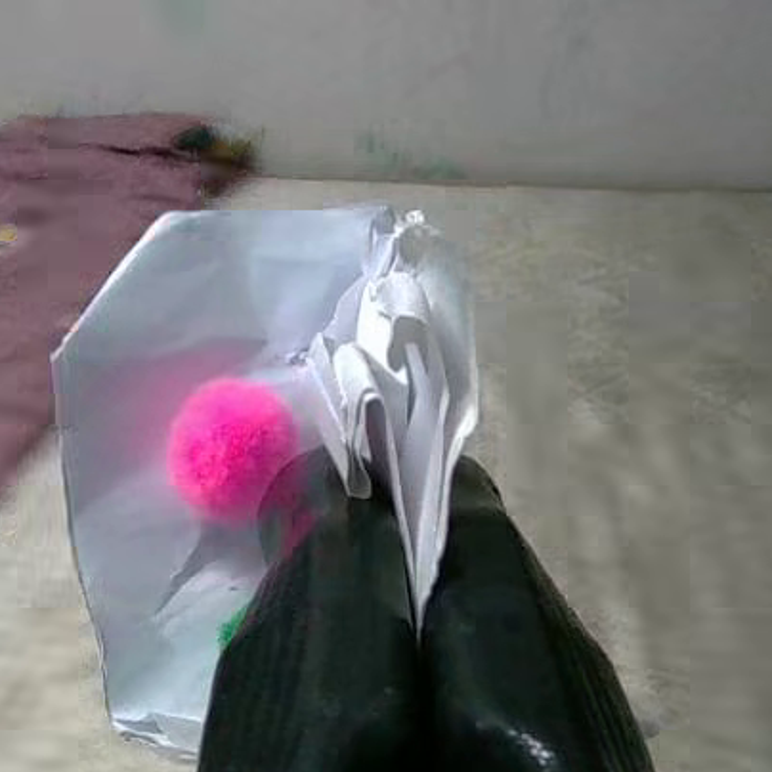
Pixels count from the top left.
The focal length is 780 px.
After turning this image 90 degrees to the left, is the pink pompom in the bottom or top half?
Bottom

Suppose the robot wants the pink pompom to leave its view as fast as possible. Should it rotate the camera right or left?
Right

